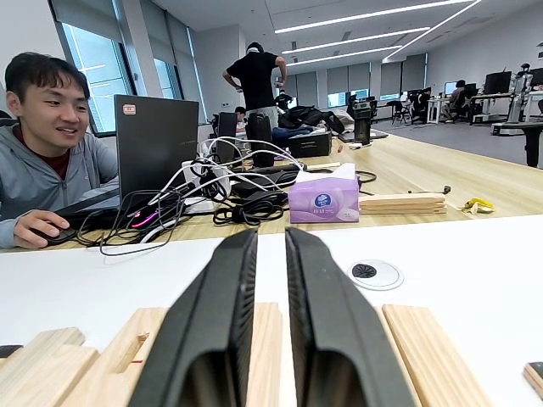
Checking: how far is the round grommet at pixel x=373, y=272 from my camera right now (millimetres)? 293
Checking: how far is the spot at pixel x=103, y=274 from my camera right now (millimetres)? 369
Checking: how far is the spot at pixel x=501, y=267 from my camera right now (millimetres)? 274
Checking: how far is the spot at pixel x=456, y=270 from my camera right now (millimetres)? 281
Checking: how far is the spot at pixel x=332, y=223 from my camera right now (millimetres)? 453
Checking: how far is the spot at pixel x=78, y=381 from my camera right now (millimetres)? 191
